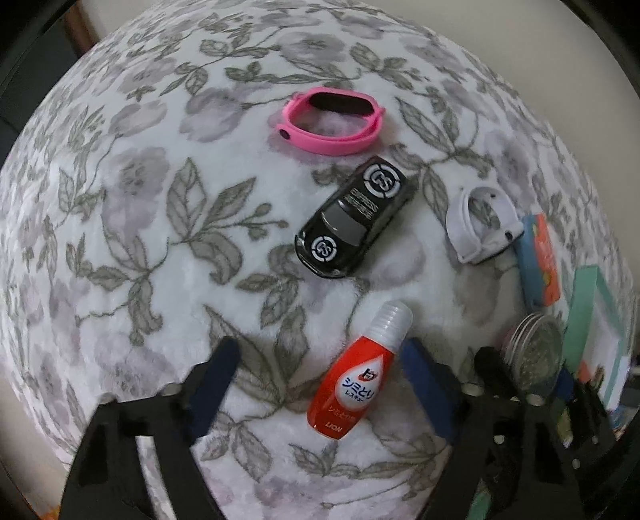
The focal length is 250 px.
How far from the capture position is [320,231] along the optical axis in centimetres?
11.5

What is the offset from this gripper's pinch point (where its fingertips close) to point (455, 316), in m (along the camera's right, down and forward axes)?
(0.084, -0.010, 0.002)

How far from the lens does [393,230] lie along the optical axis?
0.14 m

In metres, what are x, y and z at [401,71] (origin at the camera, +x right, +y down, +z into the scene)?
(0.073, -0.182, 0.155)

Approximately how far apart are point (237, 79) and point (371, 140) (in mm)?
121

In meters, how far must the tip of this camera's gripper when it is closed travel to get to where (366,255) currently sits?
0.05

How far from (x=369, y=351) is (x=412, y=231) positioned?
0.07 metres

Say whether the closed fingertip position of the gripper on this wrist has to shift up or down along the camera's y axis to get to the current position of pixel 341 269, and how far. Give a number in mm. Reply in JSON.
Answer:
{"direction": "up", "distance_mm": 37}

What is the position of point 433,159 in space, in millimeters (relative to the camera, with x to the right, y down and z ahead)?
(79, -80, 144)

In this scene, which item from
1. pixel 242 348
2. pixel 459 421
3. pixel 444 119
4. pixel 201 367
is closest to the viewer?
pixel 459 421

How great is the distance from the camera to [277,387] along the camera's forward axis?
119 mm

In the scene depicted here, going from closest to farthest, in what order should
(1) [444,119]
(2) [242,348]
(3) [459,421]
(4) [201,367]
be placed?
(3) [459,421], (4) [201,367], (2) [242,348], (1) [444,119]

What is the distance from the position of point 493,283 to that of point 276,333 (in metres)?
0.14

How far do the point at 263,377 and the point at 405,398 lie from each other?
3.21 inches

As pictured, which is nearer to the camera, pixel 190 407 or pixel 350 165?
pixel 190 407

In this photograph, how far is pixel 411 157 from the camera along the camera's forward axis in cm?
14.2

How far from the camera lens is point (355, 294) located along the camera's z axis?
0.13 meters

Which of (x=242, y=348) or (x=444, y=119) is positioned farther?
(x=444, y=119)

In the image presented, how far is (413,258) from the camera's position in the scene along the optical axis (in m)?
0.13

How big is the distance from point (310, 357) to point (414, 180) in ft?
0.40

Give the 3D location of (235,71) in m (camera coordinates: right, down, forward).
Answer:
(-0.068, -0.166, 0.141)

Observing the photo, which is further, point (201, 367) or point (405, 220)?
point (405, 220)

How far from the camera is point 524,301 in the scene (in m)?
0.14

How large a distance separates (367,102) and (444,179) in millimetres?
73

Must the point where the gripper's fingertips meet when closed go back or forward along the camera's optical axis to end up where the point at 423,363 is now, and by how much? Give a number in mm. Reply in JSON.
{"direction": "back", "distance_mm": 39}

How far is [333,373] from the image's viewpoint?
0.364 ft

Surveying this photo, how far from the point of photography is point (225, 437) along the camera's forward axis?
112 mm
